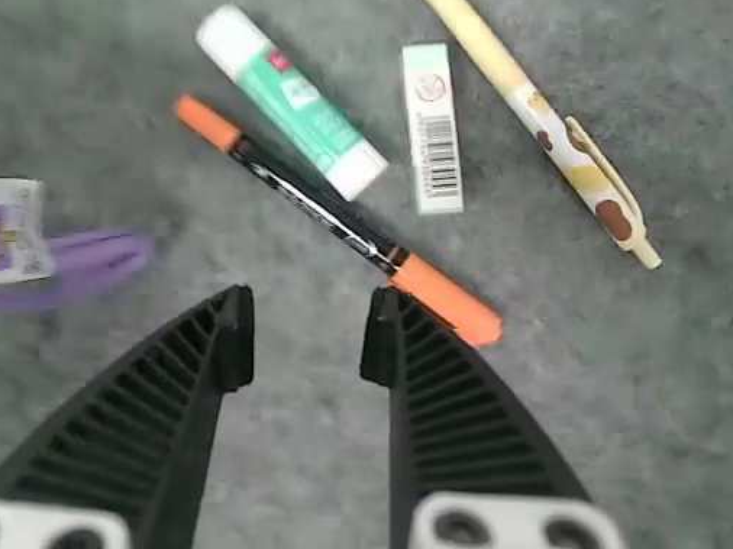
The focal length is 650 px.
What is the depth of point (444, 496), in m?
0.081
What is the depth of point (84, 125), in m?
0.247
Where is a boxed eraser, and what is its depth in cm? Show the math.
Location: (430, 126)
Edge pixels: (423, 43), (441, 213)
Apparent size = sqrt((441 - 423)^2 + (213 - 43)^2) = 171 px
Physical size: about 6.0 cm
Depth = focal length * physical size / apparent size = 650 * 6.0 / 171 = 22.8 cm
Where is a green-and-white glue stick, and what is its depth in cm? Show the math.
Location: (291, 102)
Edge pixels: (209, 16), (368, 183)
Apparent size = sqrt((368 - 209)^2 + (183 - 16)^2) = 231 px
Physical size: about 8.2 cm
Depth = focal length * physical size / apparent size = 650 * 8.2 / 231 = 23.1 cm
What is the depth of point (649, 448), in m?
0.225
